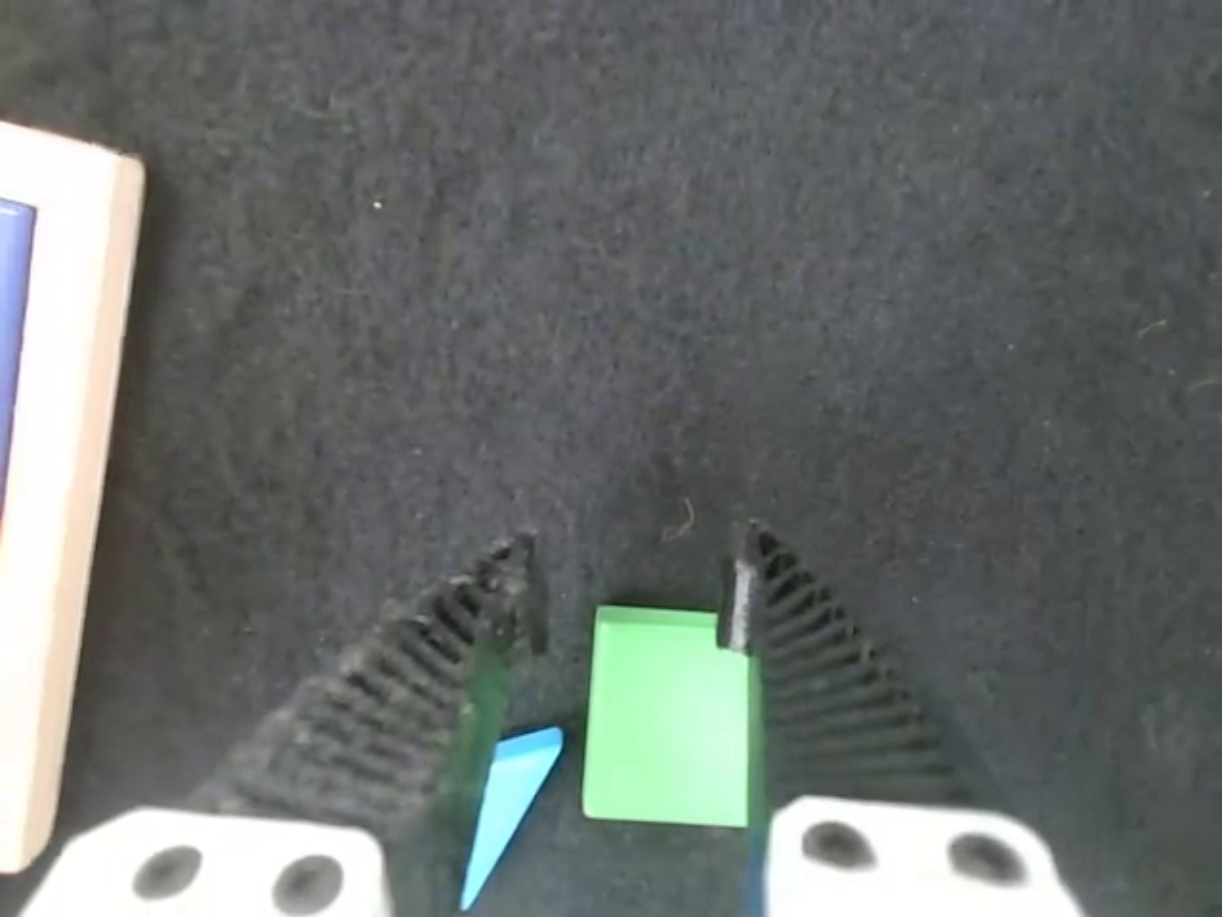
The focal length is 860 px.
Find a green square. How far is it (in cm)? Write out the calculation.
Position in the image: (669, 719)
Endpoints: (663, 822), (677, 610)
Size in pixels = √((677 - 663)² + (822 - 610)²) = 212 px
True size ≈ 3.5 cm
Depth = focal length · true size / size in pixels = 860 · 3.5 / 212 = 14.2 cm
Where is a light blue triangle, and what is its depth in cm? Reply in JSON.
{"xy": [506, 788], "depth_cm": 13.9}
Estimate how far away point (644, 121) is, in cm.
13.4
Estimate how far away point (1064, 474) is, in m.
0.14
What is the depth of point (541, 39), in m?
0.13
